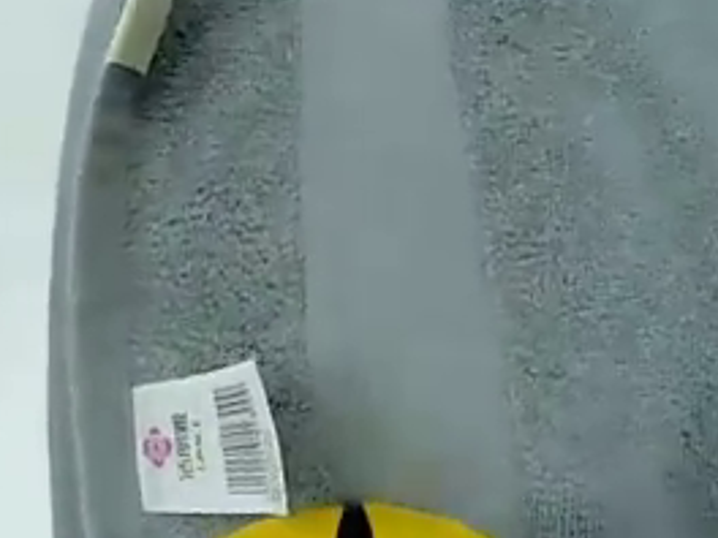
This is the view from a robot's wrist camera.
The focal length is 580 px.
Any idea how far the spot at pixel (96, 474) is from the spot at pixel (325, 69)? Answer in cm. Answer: 11.3 cm
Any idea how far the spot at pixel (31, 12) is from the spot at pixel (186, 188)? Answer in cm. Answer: 12.1 cm
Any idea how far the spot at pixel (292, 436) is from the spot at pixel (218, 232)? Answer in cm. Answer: 4.8 cm
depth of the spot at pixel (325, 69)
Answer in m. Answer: 0.136 m
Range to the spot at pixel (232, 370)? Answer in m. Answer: 0.119 m
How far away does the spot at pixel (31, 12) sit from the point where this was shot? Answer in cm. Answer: 17.6 cm
